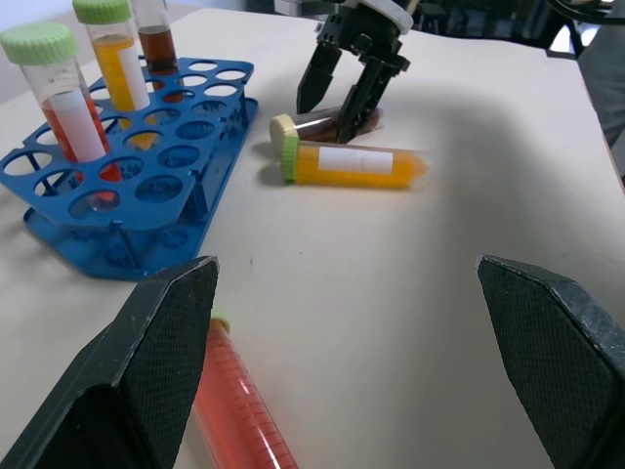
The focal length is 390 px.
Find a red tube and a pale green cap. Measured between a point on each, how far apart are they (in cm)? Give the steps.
Red tube: pixel (244, 439), depth ≈ 15.2 cm
Pale green cap: pixel (37, 43), depth ≈ 19.8 cm
Difference across the image ≈ 21.7 cm
Depth difference = 19.8 - 15.2 = 4.6 cm
Straight-line distance = √(difference across the image² + depth difference²) = √(21.7² + 4.6²) = 22.2 cm
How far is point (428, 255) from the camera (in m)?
0.253
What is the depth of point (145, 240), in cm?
25.3
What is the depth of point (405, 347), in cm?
20.5
